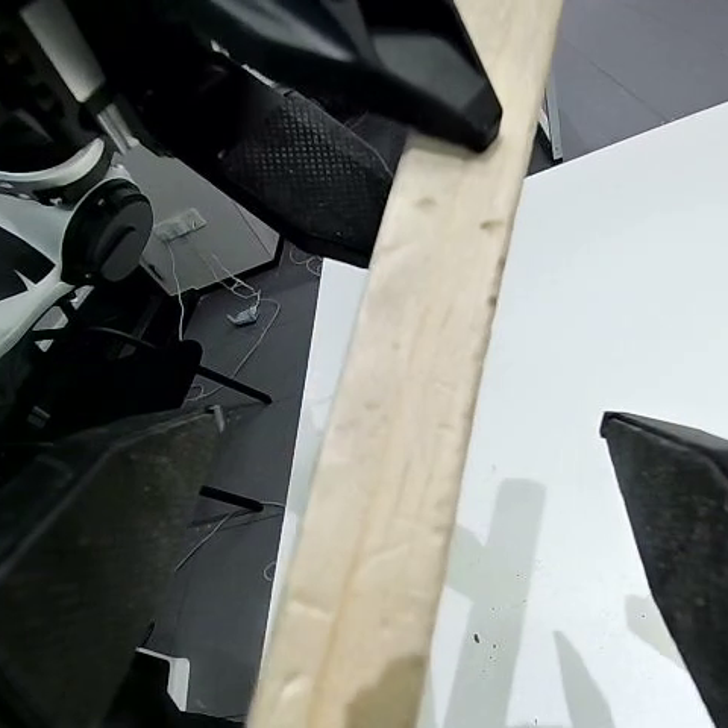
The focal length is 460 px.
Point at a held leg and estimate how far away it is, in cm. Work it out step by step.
Position in the image: (419, 408)
Edge pixels: (349, 352), (480, 379)
Size in the image = √((480 - 349)² + (379 - 352)²) = 134 px
Physical size ≈ 2.3 cm
Depth = focal length × physical size / size in the image = 460 × 2.3 / 134 = 7.9 cm
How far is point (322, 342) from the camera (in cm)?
56.2
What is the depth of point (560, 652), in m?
0.276
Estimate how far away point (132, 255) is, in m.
0.269
